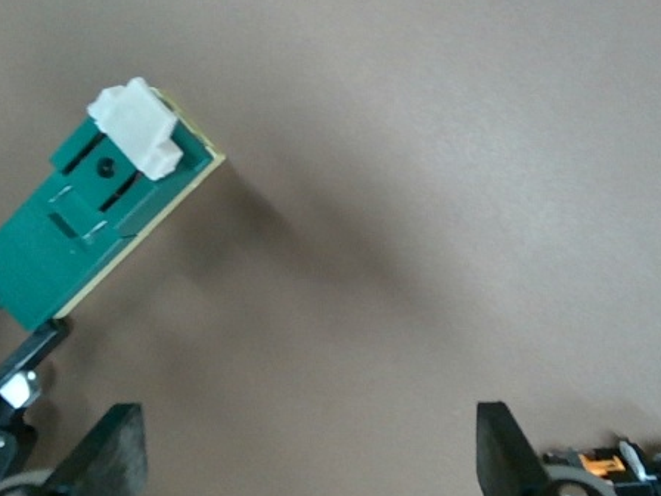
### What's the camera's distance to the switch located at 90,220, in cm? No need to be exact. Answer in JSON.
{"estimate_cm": 25}

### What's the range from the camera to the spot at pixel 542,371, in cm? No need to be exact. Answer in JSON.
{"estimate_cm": 28}

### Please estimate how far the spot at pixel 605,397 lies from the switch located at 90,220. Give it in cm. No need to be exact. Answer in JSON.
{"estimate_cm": 25}

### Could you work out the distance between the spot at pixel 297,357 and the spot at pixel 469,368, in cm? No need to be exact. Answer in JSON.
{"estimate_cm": 9}

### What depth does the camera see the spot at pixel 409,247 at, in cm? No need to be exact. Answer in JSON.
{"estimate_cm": 27}

